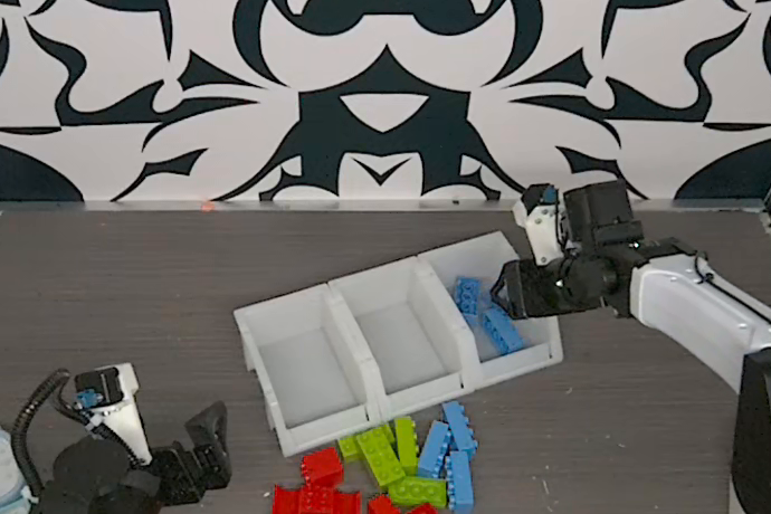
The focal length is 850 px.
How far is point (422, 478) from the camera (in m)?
0.952
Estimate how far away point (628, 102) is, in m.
1.168
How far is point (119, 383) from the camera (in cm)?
74.3
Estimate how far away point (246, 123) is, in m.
1.173
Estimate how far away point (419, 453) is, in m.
0.961
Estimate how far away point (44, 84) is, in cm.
112.5
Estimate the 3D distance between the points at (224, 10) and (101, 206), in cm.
39.0
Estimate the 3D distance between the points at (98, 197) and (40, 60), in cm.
24.5
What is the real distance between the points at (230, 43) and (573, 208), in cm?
49.7
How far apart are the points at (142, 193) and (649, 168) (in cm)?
75.5
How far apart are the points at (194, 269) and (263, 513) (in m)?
0.410
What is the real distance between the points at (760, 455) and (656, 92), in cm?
70.6
